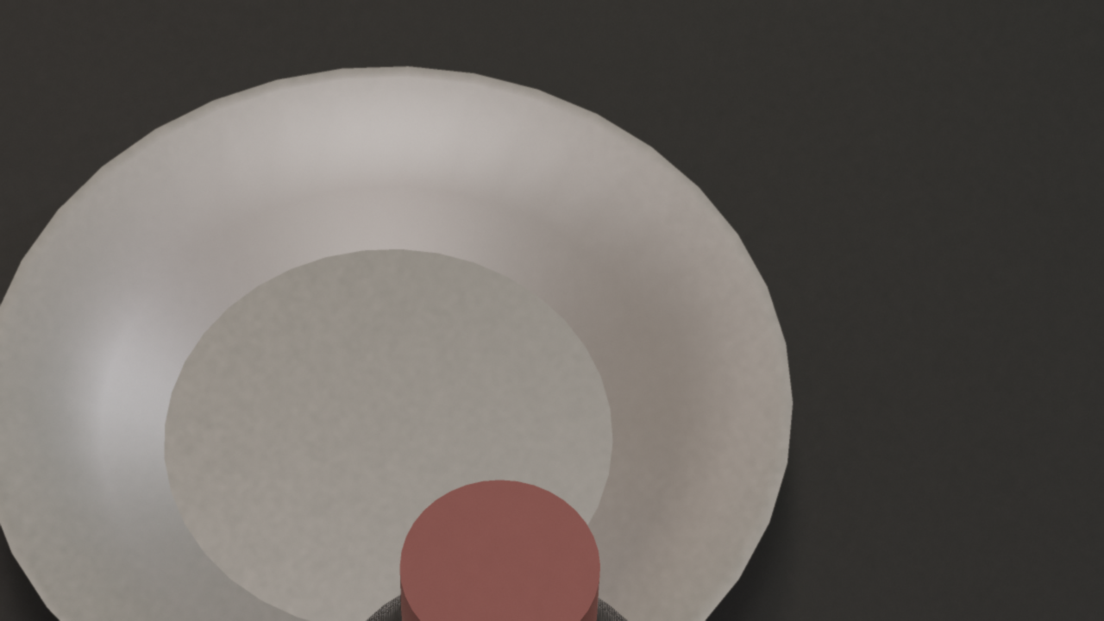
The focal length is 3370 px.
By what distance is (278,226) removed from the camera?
2.422ft

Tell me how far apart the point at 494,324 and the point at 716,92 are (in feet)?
0.28

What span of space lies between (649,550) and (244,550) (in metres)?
0.08

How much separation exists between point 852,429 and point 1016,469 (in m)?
0.04

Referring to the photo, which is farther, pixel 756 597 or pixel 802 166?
pixel 802 166

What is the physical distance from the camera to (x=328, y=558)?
0.70 m

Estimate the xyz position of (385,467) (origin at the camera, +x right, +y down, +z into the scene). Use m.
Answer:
(-0.035, 0.033, 0.710)

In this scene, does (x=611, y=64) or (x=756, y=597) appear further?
(x=611, y=64)

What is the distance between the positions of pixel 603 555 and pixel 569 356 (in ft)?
0.17

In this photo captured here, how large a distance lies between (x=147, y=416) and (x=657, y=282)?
0.371 ft

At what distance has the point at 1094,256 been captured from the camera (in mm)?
749

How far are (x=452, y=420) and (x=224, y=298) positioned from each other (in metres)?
0.06

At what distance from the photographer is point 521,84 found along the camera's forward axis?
0.77 m

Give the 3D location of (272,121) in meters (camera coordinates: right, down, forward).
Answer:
(-0.062, -0.042, 0.740)

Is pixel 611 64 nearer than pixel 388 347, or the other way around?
pixel 388 347

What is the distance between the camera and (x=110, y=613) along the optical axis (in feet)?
2.21

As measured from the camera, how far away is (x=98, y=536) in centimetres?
68.8

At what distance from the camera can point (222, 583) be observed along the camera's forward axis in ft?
2.27

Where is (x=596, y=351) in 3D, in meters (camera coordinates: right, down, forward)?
(0.010, 0.009, 0.726)

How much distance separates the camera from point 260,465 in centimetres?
70.9

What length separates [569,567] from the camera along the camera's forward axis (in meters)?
0.50
